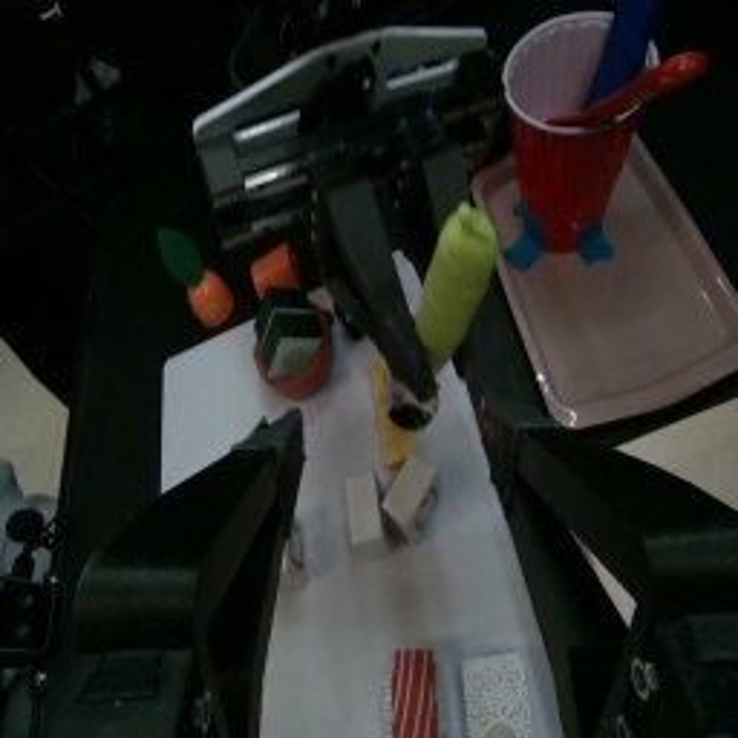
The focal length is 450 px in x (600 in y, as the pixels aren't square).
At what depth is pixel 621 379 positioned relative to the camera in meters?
0.327

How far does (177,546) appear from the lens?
0.077 metres

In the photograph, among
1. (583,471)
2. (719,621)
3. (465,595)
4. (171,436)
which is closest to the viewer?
(719,621)

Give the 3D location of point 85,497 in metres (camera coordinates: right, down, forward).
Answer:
(-0.258, 0.087, 0.409)

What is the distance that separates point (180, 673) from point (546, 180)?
1.073ft

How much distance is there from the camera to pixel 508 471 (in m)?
0.126

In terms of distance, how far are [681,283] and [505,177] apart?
0.513ft

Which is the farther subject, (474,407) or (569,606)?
(474,407)

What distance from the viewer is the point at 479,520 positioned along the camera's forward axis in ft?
1.038

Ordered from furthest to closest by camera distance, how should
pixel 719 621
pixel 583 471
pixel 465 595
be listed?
pixel 465 595, pixel 583 471, pixel 719 621

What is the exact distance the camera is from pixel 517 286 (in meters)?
0.376

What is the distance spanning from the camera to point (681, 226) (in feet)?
1.163

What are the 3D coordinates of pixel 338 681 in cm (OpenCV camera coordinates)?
(-2.0, 15.9, 30.7)

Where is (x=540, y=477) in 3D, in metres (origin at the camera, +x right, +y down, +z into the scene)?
(0.040, 0.019, 0.106)

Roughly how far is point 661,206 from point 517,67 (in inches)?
6.09

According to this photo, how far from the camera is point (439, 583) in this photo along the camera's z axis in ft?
1.015

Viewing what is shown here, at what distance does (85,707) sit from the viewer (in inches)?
2.58

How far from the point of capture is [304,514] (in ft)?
1.177

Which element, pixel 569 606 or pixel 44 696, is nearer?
pixel 569 606

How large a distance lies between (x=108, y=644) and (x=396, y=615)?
0.869 feet

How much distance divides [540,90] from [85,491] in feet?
1.530

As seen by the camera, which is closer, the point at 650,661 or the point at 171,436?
the point at 650,661

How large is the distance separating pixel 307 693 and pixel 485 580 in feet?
0.444
